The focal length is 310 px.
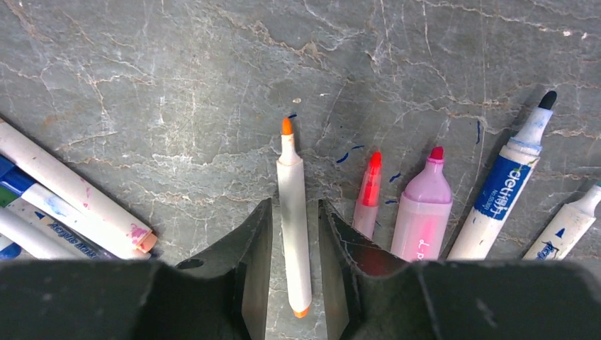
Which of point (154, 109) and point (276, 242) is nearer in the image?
point (154, 109)

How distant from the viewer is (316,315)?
18.6cm

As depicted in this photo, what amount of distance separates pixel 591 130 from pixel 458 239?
76 millimetres

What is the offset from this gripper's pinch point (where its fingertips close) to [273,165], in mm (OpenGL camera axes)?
(-11, 20, -2)

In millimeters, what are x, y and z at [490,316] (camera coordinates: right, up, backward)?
(20, -15, -31)

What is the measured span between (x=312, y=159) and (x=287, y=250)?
0.047 metres

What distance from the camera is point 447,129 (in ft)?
0.462

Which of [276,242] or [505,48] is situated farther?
[276,242]

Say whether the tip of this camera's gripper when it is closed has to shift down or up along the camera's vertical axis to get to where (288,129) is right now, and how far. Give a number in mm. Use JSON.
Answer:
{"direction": "up", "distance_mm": 35}

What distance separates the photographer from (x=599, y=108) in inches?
5.30

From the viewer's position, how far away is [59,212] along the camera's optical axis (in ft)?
0.495

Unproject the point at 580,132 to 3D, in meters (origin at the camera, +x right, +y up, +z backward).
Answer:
(0.128, 0.018, -0.138)

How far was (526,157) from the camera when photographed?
0.130 metres

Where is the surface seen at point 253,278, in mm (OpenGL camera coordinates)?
(-12, -28, -79)

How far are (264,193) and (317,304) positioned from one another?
79mm

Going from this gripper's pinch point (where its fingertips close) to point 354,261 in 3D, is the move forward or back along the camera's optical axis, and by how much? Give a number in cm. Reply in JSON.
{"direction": "back", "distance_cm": 7.4}

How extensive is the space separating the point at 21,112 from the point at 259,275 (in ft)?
0.486

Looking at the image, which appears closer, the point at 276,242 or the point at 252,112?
the point at 252,112

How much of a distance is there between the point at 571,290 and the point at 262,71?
4.97 inches

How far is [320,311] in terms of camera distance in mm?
184

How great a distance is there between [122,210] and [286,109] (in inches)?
4.02

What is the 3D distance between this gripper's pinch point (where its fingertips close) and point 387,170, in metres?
0.048

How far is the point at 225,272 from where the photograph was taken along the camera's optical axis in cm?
6.3

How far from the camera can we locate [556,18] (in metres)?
0.123

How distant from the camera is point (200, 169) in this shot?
0.506ft
